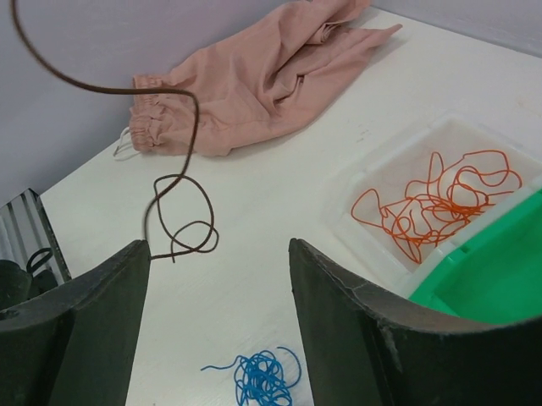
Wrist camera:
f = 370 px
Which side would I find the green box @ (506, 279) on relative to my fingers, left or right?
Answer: right
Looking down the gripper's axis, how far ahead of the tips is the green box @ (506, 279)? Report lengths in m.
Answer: about 0.086 m
